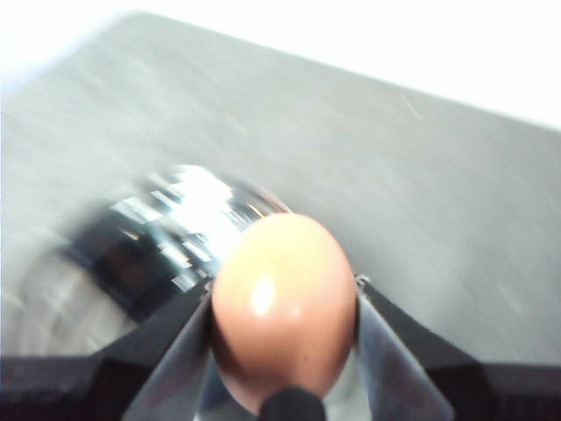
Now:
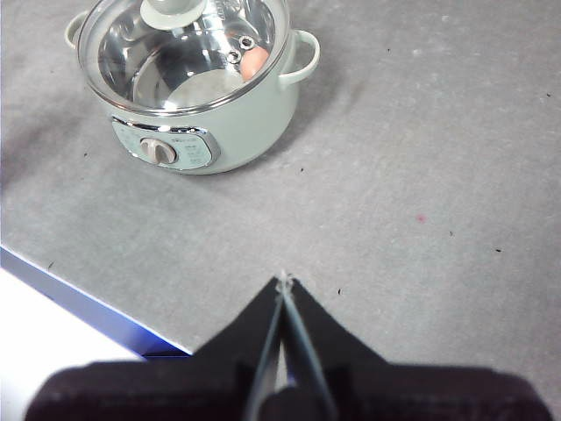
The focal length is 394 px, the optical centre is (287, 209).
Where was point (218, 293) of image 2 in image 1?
out of view
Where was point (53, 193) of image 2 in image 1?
out of view
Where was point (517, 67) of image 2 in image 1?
out of view
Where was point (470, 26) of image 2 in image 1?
out of view
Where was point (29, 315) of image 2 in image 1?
out of view
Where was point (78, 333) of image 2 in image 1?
out of view
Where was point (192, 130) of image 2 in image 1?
out of view
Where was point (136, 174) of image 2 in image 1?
out of view
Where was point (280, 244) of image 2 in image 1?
out of view
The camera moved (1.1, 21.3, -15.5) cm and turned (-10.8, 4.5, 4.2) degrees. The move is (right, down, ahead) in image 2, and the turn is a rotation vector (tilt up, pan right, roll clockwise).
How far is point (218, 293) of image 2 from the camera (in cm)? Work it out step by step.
In image 1: out of view, so can't triangulate
Depth: about 45.0 cm
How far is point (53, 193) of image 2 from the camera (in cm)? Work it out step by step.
In image 1: out of view, so can't triangulate
Depth: about 52.1 cm
